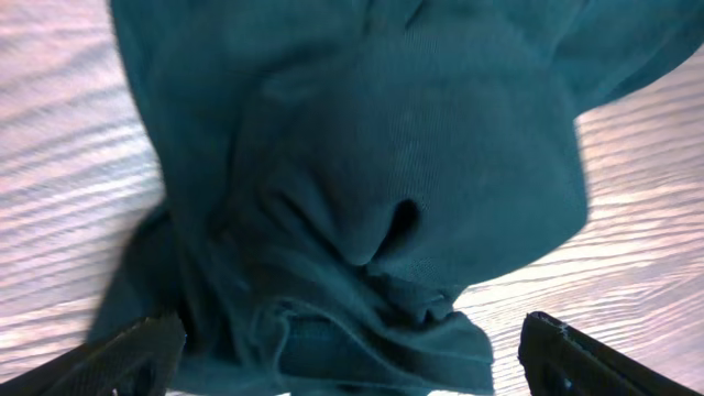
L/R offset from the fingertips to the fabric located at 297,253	2 cm left
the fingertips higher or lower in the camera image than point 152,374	higher
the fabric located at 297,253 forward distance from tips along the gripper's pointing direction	5 cm
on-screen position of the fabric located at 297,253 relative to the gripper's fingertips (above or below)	above
